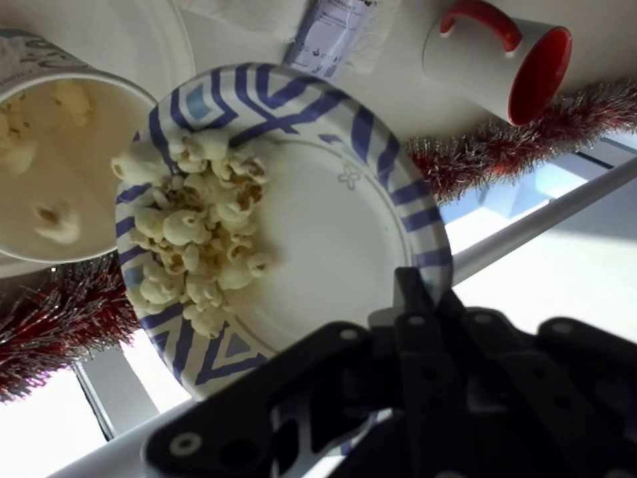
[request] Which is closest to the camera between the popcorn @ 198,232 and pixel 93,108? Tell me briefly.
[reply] The popcorn @ 198,232.
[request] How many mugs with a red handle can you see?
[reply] There is one mug with a red handle.
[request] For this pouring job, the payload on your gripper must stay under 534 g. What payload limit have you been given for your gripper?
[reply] The payload must stay under 534 g.
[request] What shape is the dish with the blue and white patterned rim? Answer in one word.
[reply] Round
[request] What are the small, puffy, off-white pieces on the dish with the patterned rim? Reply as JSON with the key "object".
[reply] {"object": "popcorn"}
